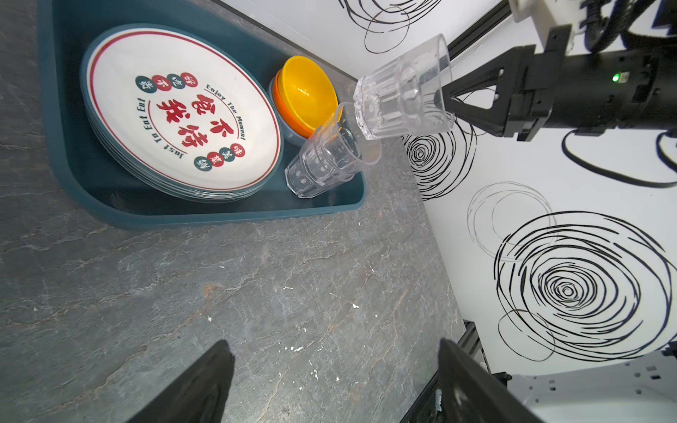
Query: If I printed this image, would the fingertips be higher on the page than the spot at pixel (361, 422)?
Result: yes
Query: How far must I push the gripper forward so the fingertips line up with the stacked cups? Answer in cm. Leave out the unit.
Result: 25.6
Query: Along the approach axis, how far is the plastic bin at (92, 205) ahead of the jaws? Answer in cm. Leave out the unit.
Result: 9.0
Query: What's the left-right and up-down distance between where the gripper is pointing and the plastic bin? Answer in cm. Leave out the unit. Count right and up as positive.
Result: -16.8, +2.0
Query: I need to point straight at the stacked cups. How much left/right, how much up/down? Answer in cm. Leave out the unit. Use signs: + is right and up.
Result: -0.9, +0.5
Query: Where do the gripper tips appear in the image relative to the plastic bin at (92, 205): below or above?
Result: below
